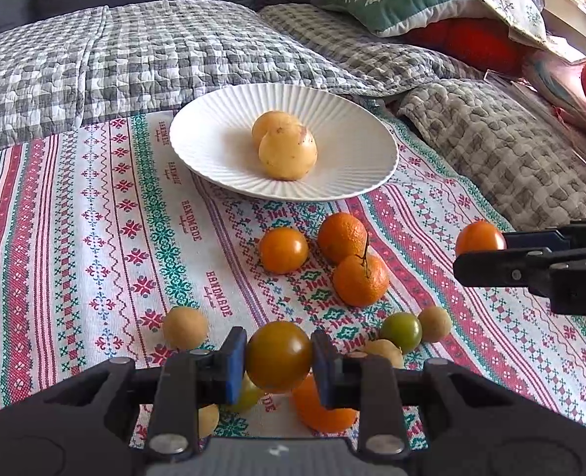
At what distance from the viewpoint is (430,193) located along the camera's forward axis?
345 millimetres

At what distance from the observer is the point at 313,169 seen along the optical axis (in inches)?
13.65

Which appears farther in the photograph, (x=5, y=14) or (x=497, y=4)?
(x=5, y=14)

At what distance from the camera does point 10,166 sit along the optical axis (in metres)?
0.31

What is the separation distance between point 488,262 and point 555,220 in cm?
24.7

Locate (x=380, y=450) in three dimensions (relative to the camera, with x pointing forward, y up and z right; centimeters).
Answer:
(5.9, -4.0, 1.7)

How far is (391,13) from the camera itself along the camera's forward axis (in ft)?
1.68

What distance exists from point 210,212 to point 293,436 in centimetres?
18.2

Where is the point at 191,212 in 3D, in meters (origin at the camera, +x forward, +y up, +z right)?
(0.289, 0.021, -0.082)

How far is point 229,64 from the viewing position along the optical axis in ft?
1.37

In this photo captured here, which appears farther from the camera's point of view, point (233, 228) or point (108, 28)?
point (108, 28)

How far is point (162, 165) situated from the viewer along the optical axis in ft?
1.10

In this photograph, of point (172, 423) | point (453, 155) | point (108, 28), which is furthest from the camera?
point (108, 28)

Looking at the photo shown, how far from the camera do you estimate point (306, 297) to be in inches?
10.02

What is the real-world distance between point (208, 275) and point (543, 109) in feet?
1.77

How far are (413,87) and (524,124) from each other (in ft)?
0.54

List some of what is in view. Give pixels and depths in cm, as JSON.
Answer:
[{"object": "brownish-orange tomato", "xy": [278, 355], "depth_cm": 13.3}, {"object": "orange tomato", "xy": [283, 249], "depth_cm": 25.5}, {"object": "green tomato", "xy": [401, 331], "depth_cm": 22.2}, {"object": "white ribbed plate", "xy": [210, 138], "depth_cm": 33.7}, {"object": "patterned cloth", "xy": [57, 251], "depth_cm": 24.2}]

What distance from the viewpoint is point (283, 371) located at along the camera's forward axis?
132 mm
